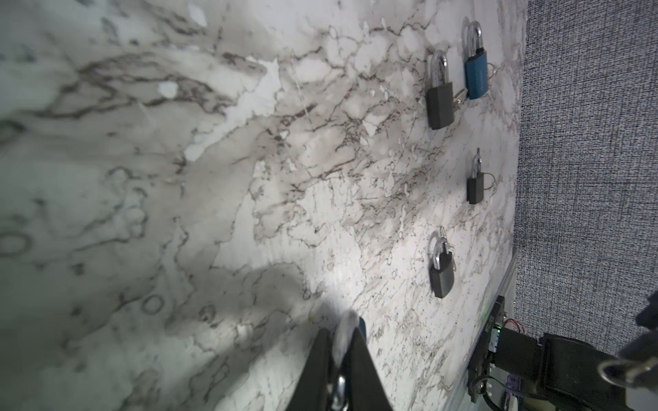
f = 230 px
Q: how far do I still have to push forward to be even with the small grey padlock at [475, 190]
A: 18.1 cm.
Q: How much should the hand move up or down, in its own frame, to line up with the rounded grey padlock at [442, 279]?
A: Down: 5.5 cm.
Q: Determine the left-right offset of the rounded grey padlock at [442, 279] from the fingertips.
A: Right: 9.4 cm.
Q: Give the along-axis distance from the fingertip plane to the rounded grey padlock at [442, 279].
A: 9.5 cm.
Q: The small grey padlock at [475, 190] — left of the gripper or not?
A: No.
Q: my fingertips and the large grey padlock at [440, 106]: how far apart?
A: 16.8 cm.
